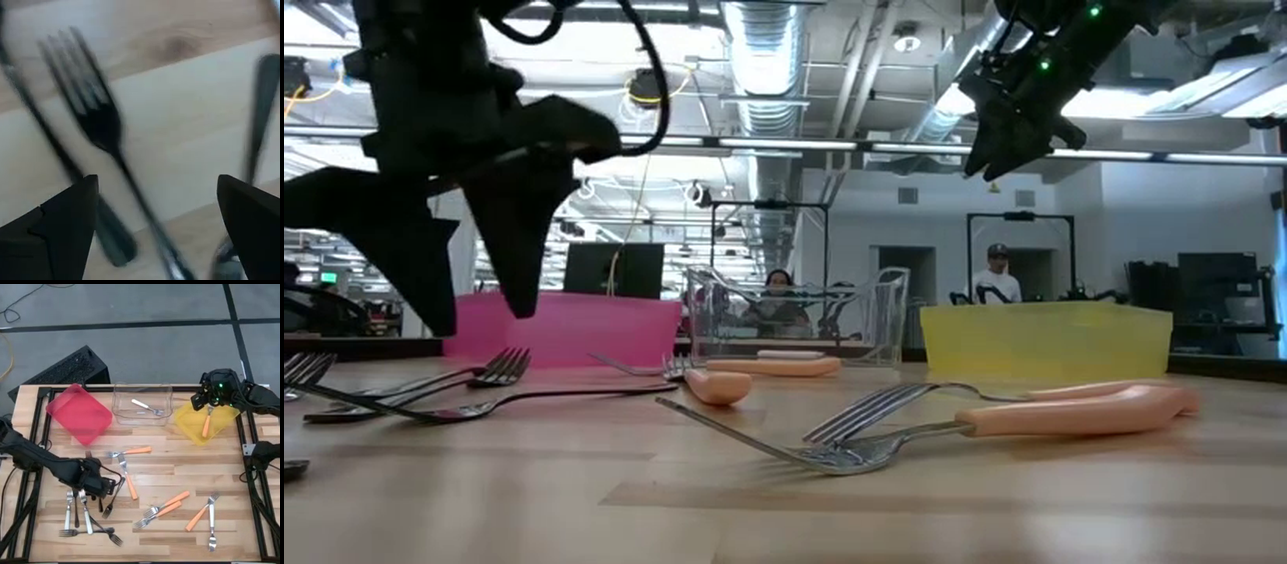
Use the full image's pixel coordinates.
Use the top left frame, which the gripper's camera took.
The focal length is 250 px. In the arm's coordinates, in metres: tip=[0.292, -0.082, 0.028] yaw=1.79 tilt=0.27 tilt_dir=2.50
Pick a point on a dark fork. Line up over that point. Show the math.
Dark fork: at (92, 116)
Spot straight below the gripper: (141, 166)
Gap right in the image ≈ -0.026 m
Gap up in the image ≈ 0.028 m
Image right, in the arm's axes = (cos(yaw), sin(yaw)) = (cos(1.79), sin(1.79)) = (-0.217, 0.976)
Image up, in the arm's axes = (-sin(yaw), cos(yaw)) = (-0.976, -0.217)
Move = gap right × image right + gap up × image up = -0.026 × (-0.217, 0.976) + 0.028 × (-0.976, -0.217) = (-0.022, -0.031) m
New position = tip + move = (0.292, -0.082) + (-0.022, -0.031) = (0.270, -0.113) m
Length of the move = √((-0.022)² + (-0.031)²) = 0.038 m
Lined up before moving (within 0.02 m)? 0.038 ≥ 0.02, so no
